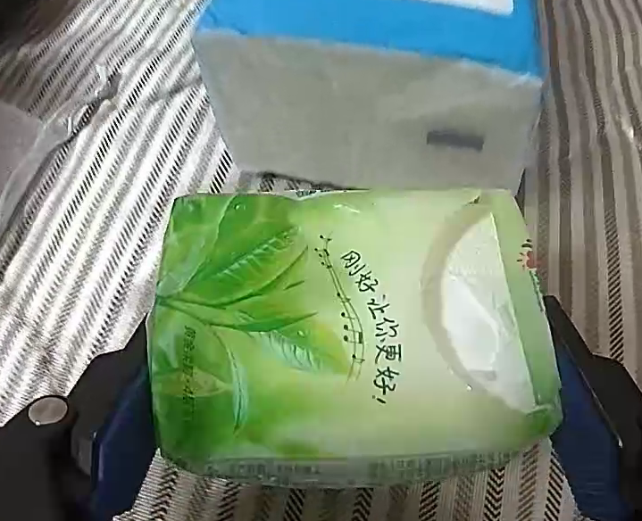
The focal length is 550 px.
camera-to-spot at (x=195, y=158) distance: 18 centimeters
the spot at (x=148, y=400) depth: 9 centimeters
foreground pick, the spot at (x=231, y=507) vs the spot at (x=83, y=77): the spot at (x=231, y=507)
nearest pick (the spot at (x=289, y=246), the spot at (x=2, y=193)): the spot at (x=289, y=246)
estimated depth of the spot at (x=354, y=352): 9 centimeters
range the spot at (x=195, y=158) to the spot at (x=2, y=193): 8 centimeters
